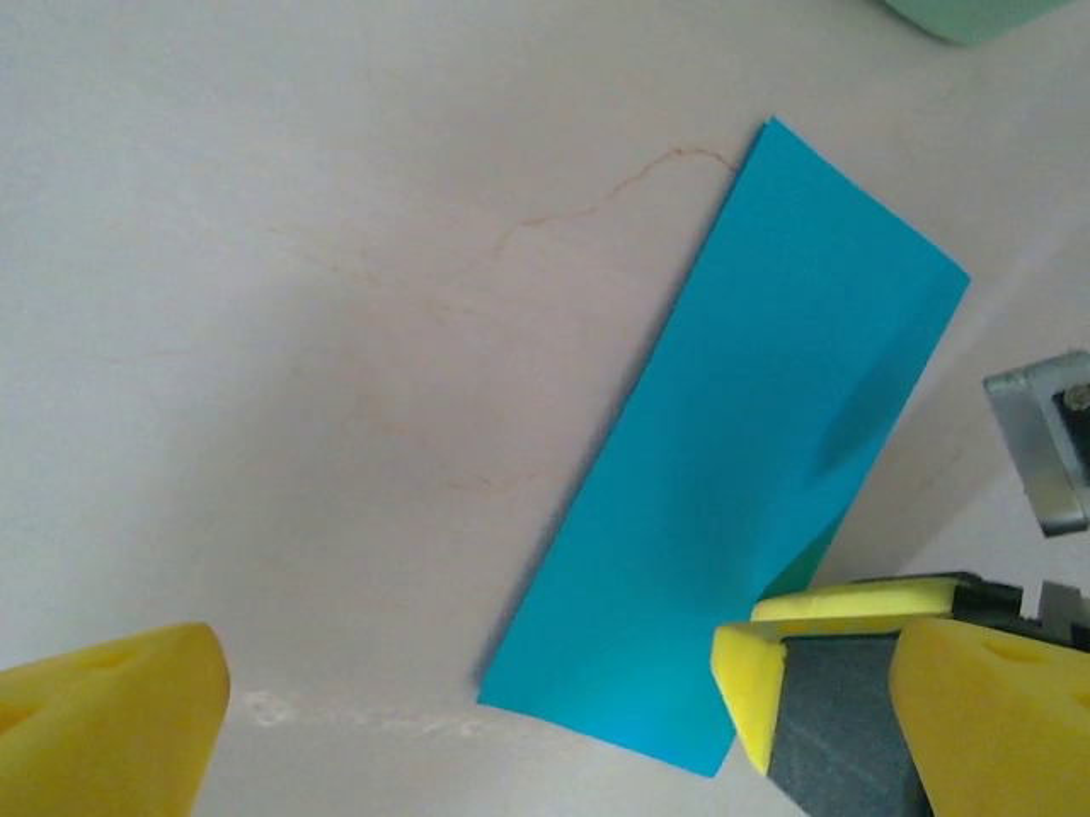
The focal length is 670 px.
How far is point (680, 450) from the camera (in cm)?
21.2
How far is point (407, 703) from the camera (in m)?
0.192
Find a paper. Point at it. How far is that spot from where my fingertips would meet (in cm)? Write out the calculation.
Where the fingertips would meet: pixel (557, 656), depth: about 9.4 cm
Paper: pixel (814, 305), depth: about 22.2 cm
Ahead = object depth - fingertip depth = 22.2 - 9.4 = 12.8 cm
Right of the fingertips: about 8.8 cm
Down from the fingertips: about -6.9 cm
Total distance = sqrt(ahead^2 + right^2 + down^2) = sqrt(12.8^2 + 8.8^2 + (-6.9)^2) = 17.0 cm
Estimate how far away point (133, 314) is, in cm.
15.8
